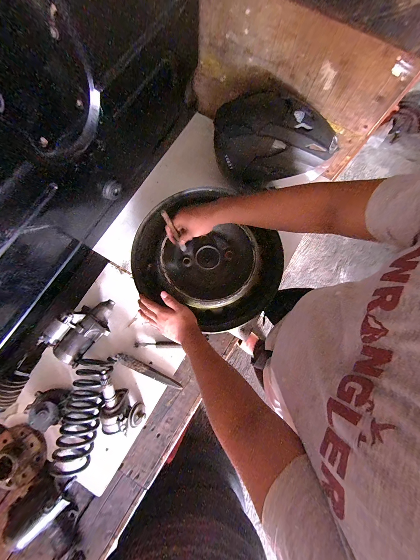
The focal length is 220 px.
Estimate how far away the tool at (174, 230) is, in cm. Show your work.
Edges: (161, 210), (185, 251)
True span across the view ≈ 10.9 cm
Apparent span = √((185 - 161)² + (251 - 210)²) = 48 px
Distance = focal length · true span / apparent span = 220 · 10.9 / 48 = 50.0 cm
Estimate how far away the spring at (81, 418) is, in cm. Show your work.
Edges: (96, 359), (65, 478)
True span across the view ≈ 32.0 cm
Apparent span = √((96 - 65)² + (478 - 359)²) = 123 px
Distance = focal length · true span / apparent span = 220 · 32.0 / 123 = 57.2 cm
